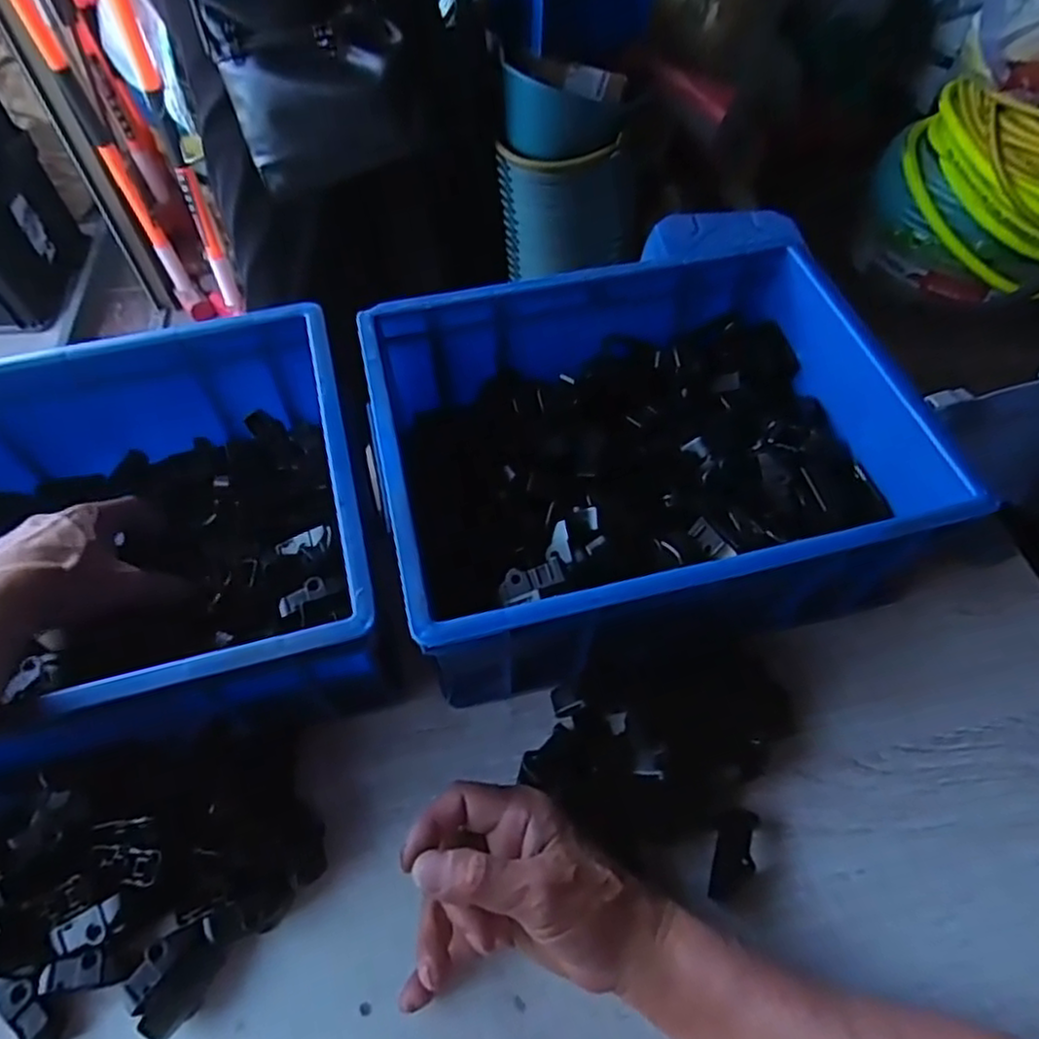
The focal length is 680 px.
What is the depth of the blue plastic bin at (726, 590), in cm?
47.5
